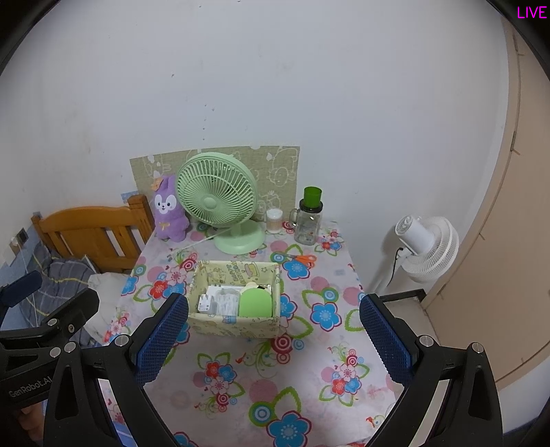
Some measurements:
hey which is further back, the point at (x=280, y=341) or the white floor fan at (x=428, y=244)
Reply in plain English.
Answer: Between the point at (x=280, y=341) and the white floor fan at (x=428, y=244), the one lying at greater depth is the white floor fan at (x=428, y=244).
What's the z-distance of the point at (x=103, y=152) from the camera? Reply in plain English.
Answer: The z-distance from the camera to the point at (x=103, y=152) is 55.4 cm.
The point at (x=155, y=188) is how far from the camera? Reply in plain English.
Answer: The point at (x=155, y=188) appears at a camera distance of 63.7 cm.
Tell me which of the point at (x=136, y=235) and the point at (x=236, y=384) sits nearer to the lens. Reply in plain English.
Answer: In this photo, of the point at (x=136, y=235) and the point at (x=236, y=384), the one closer to the camera is the point at (x=236, y=384).
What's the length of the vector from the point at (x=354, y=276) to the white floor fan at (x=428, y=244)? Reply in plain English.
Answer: The estimated distance from the white floor fan at (x=428, y=244) to the point at (x=354, y=276) is 37.5 cm.
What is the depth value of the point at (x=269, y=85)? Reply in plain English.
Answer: The point at (x=269, y=85) appears at a camera distance of 49.7 cm.
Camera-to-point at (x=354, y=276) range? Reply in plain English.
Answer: The picture puts the point at (x=354, y=276) at a depth of 59.1 cm.
